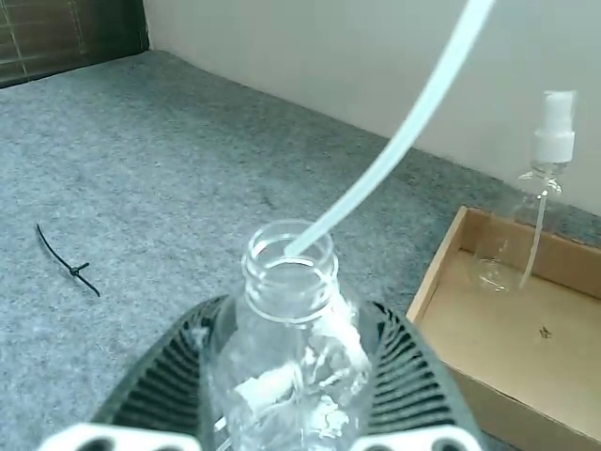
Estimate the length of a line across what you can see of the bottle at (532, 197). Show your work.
Real size ≈ 13.9 cm
Endpoints: (491, 288), (573, 109)
Size in the image = sqrt((573 - 491)^2 + (288 - 109)^2) = 197 px
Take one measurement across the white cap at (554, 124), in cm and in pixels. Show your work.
Real size ≈ 4.1 cm
Endpoints: (552, 161), (557, 91)
Size in the image = sqrt((557 - 552)^2 + (161 - 91)^2) = 70 px
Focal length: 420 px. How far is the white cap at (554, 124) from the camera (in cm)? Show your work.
Distance from the camera = focal length * real size / size in the image = 420 * 4.1 / 70 = 24.6 cm
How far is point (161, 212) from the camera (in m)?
0.375
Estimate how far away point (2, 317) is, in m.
0.281
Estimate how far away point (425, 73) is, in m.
0.450
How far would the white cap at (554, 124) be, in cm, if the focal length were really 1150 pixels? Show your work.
Distance from the camera = focal length * real size / size in the image = 1150 * 4.1 / 70 = 67.4 cm
